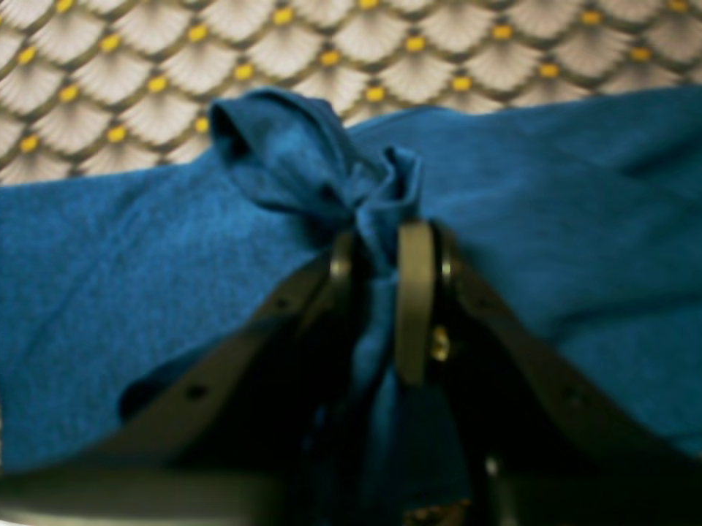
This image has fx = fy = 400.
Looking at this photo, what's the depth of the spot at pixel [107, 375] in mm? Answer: 166
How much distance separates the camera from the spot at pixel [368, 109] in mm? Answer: 166
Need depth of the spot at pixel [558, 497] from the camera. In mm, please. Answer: 37
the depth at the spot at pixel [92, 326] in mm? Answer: 168
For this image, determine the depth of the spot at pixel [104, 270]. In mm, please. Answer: 170
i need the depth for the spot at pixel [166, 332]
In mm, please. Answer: 161
